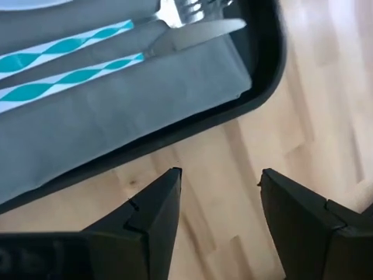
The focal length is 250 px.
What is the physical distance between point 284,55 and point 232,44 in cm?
6.0

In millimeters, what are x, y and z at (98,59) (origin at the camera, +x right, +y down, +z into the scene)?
(-67, -62, 200)

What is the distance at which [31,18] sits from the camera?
0.181 meters

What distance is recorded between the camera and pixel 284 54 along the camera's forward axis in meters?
0.254

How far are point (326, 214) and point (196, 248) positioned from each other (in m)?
0.217

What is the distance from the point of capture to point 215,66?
0.230m

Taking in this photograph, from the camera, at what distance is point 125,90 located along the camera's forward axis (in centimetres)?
20.8

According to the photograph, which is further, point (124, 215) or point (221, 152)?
point (221, 152)

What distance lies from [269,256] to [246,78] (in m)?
0.212

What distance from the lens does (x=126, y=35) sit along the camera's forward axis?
0.673 ft

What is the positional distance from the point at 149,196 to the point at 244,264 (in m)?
0.255

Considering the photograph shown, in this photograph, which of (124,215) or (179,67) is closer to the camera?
(124,215)

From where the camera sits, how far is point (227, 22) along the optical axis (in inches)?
9.37

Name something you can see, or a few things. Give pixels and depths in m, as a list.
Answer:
- knife [96,68]: 0.200 m

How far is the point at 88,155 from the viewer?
19.3 centimetres

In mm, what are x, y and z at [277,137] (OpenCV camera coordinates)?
(106, -2, 286)

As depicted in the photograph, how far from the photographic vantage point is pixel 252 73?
26.1 centimetres

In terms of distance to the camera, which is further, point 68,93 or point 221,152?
point 221,152
